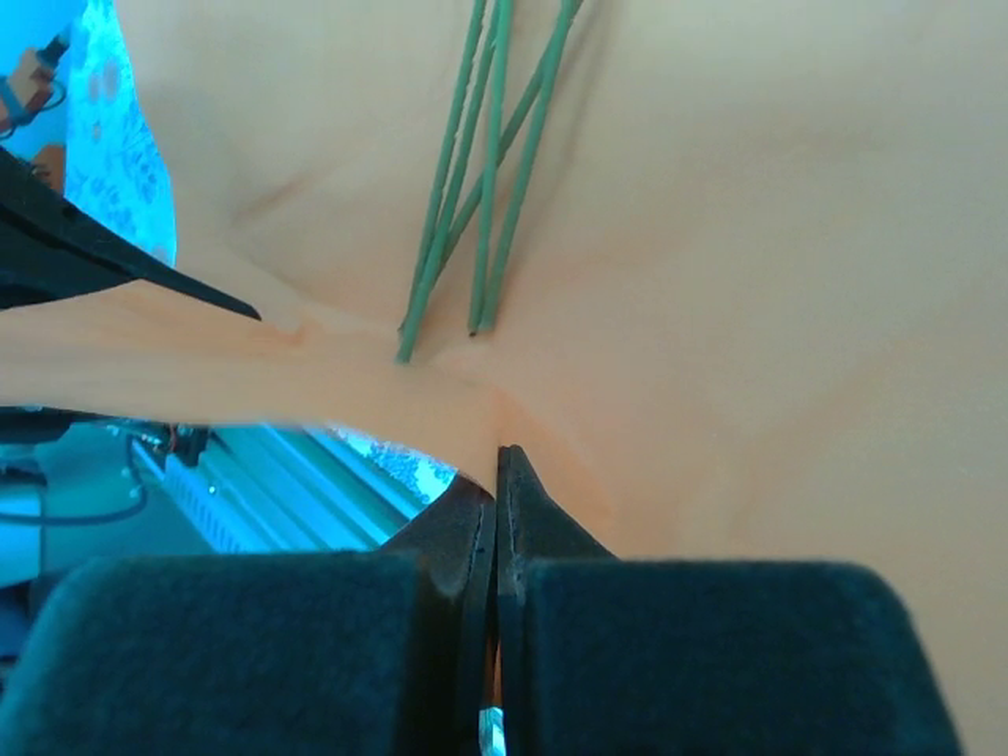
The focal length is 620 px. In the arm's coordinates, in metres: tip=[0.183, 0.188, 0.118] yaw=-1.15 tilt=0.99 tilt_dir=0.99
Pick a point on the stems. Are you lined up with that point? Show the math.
Stems: pixel (473, 189)
Going straight down, the gripper lands at: (682, 410)
Gap right in the image ≈ -0.096 m
Gap up in the image ≈ 0.091 m
Image right, in the arm's axes = (cos(yaw), sin(yaw)) = (cos(-1.15), sin(-1.15)) = (0.408, -0.913)
Image up, in the arm's axes = (-sin(yaw), cos(yaw)) = (0.913, 0.408)
Move = gap right × image right + gap up × image up = -0.096 × (0.408, -0.913) + 0.091 × (0.913, 0.408) = (0.044, 0.125) m
Target = tip + move = (0.183, 0.188) + (0.044, 0.125) = (0.227, 0.313) m
Distance to move = √(0.044² + 0.125²) = 0.133 m
Lined up (within 0.02 m)? 0.133 ≥ 0.02, so no
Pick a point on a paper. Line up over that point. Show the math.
Paper: pixel (756, 315)
Going straight down, the gripper lands at: (682, 410)
Gap right in the image ≈ 0.025 m
Gap up in the image ≈ 0.035 m
Image right, in the arm's axes = (cos(yaw), sin(yaw)) = (cos(-1.15), sin(-1.15)) = (0.408, -0.913)
Image up, in the arm's axes = (-sin(yaw), cos(yaw)) = (0.913, 0.408)
Move = gap right × image right + gap up × image up = 0.025 × (0.408, -0.913) + 0.035 × (0.913, 0.408) = (0.042, -0.009) m
Target = tip + move = (0.183, 0.188) + (0.042, -0.009) = (0.225, 0.179) m
Distance to move = √(0.042² + (-0.009)²) = 0.043 m
Lined up before moving (within 0.02 m)? 0.043 ≥ 0.02, so no
